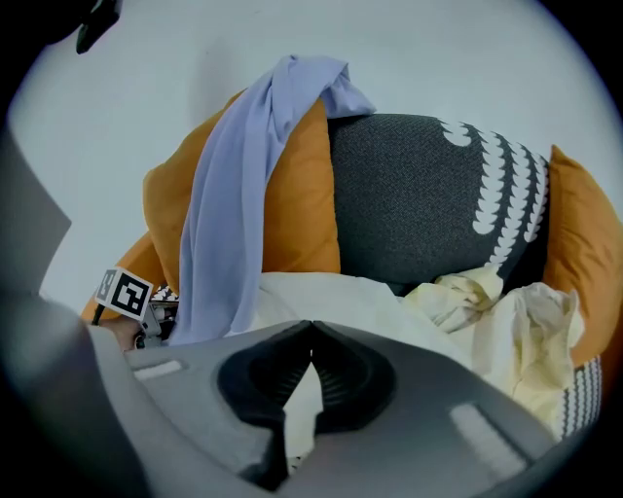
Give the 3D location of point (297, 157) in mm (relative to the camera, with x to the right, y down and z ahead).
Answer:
(-14, -90, 130)

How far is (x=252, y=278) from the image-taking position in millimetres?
126

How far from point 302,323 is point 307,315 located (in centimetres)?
5.8

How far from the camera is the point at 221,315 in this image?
149 mm

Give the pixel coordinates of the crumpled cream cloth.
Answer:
(516, 332)

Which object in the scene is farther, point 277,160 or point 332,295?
point 332,295

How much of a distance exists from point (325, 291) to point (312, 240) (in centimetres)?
6.4

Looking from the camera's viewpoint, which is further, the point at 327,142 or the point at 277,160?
the point at 327,142

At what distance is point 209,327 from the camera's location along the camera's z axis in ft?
0.510

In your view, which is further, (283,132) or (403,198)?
(403,198)

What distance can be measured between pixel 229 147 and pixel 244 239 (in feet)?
0.273

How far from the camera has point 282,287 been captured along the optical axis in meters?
0.161

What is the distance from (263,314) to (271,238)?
8.2 centimetres

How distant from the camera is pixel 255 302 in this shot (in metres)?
0.133

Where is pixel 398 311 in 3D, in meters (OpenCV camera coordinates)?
(0.131, 0.095, 0.195)

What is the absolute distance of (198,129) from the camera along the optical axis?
0.132m

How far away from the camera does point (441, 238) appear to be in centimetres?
18.8

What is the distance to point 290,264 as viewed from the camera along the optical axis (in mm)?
166
